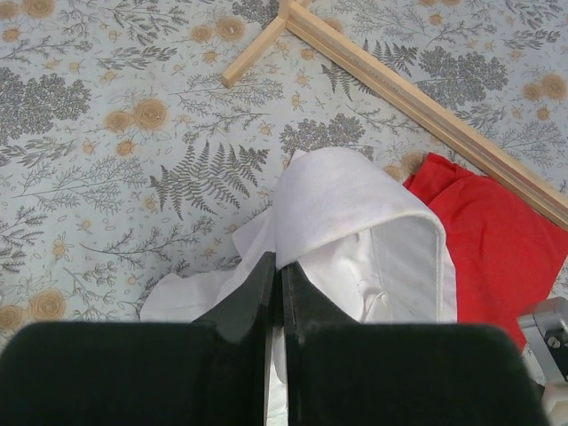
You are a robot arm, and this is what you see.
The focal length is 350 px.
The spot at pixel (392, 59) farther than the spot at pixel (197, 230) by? Roughly 8.4 cm
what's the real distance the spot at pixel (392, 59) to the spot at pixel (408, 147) Roughly 14.1 cm
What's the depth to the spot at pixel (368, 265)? Roughly 18.5 cm
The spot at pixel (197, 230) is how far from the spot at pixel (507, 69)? Roughly 53.1 cm
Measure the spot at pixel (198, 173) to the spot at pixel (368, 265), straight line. Roughly 31.5 cm
